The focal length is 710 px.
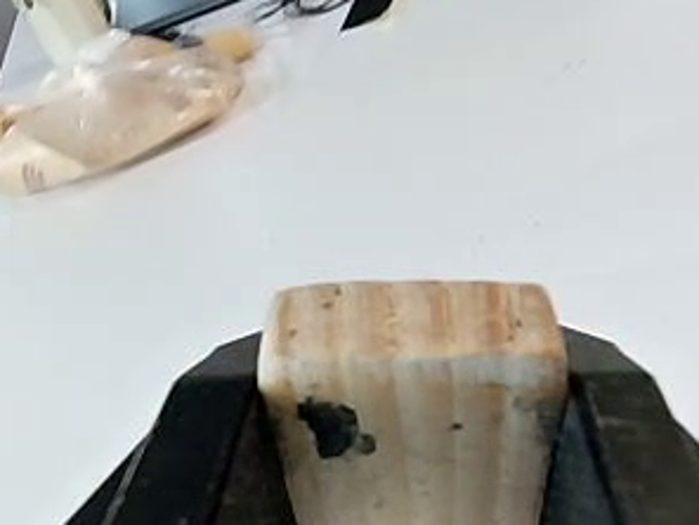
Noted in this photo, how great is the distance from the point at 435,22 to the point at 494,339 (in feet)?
1.824

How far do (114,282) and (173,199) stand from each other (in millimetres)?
84

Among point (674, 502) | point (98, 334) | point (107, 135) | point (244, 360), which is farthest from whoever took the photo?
point (107, 135)

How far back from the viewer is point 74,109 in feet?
1.803

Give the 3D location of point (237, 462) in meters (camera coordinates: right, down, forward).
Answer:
(-0.010, 0.018, 0.065)

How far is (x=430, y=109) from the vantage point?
467mm

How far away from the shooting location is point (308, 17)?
27.38 inches

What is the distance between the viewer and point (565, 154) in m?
0.377

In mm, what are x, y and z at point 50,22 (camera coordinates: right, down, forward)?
(-298, -240, 755)

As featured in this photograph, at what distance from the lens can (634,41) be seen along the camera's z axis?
1.483ft

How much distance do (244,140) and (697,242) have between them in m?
0.327

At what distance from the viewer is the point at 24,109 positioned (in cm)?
57.4

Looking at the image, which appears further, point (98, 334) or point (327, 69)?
point (327, 69)

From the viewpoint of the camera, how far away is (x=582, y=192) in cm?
34.5

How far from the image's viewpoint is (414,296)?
76 millimetres

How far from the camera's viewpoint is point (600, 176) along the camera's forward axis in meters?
0.351

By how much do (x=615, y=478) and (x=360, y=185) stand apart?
0.367 metres

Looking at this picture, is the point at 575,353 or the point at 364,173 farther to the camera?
the point at 364,173

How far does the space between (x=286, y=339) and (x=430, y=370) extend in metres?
0.015

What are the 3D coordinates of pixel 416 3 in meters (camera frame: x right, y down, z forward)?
(0.060, -0.227, 0.637)

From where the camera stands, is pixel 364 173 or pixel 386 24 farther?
pixel 386 24

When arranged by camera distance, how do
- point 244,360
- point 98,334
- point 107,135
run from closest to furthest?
point 244,360, point 98,334, point 107,135
